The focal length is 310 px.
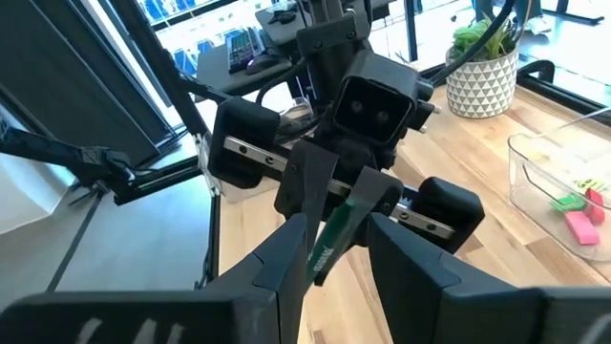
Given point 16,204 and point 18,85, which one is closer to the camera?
point 18,85

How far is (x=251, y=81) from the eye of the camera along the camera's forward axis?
1063 millimetres

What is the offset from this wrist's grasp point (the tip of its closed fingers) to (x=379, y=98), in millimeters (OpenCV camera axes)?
(32, -65, 84)

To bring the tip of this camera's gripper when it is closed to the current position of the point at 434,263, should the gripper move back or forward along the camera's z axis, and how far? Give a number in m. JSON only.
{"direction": "back", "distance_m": 0.040}

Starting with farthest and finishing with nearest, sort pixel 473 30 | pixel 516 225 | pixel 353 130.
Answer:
pixel 473 30, pixel 516 225, pixel 353 130

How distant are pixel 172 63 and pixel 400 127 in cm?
58.4

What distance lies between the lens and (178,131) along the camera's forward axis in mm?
3243

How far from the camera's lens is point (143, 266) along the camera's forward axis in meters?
1.95

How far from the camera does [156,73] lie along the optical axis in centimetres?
63.1

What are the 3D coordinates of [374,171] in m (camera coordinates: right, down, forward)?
(0.040, -0.001, 0.195)

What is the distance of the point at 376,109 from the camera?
0.20 metres

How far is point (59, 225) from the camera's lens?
2614mm

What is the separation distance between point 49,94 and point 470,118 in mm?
3187

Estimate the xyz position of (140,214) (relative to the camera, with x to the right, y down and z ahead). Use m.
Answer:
(-1.324, 0.317, 2.393)

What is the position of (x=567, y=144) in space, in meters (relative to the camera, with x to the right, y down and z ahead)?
(0.448, -0.051, 0.537)

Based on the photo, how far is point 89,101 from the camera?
267.9 centimetres

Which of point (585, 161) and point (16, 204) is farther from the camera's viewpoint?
point (16, 204)

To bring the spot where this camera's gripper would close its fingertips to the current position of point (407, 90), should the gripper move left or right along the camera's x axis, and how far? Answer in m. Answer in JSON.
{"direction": "right", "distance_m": 0.048}

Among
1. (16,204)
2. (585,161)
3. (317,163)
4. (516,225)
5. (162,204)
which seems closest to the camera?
(317,163)

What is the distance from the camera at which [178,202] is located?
238.7 cm

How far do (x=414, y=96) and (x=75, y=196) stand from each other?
142.97 inches

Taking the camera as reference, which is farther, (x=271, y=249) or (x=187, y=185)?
(x=187, y=185)

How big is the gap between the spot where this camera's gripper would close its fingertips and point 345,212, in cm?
6.0

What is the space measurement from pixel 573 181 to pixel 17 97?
3.47 m

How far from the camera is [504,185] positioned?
0.51 meters

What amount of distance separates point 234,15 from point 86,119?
1.79 metres

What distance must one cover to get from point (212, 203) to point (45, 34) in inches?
108.90
